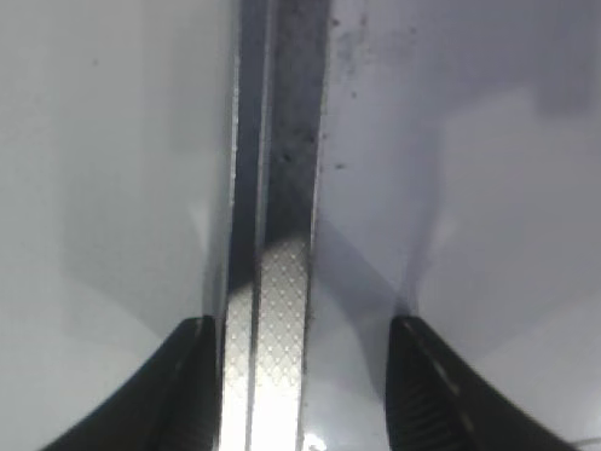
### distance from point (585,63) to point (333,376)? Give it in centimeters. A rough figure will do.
8 cm

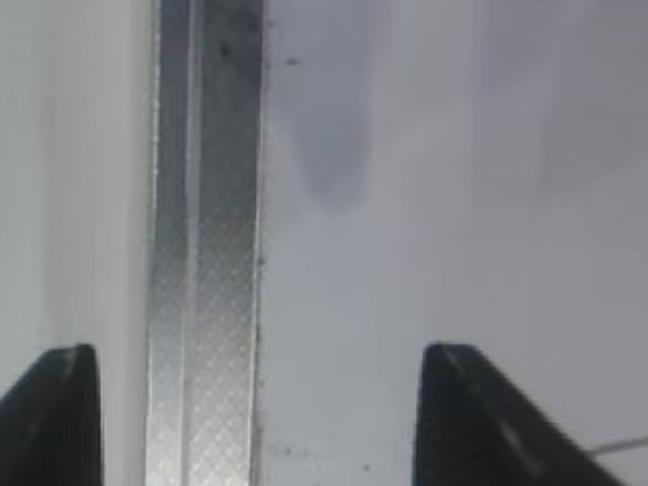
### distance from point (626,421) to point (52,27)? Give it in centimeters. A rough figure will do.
11 cm

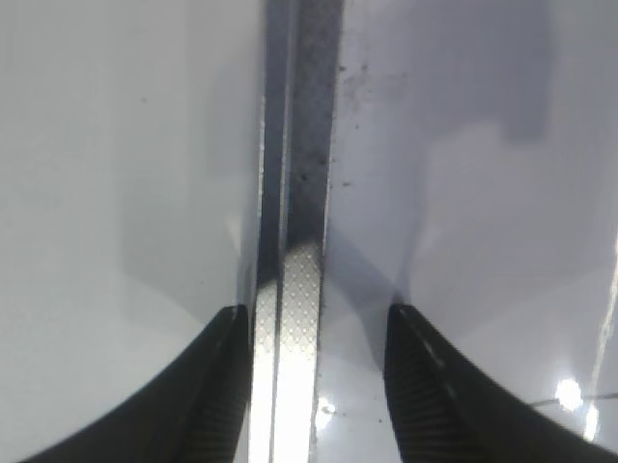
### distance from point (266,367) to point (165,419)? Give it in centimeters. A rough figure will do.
5 cm

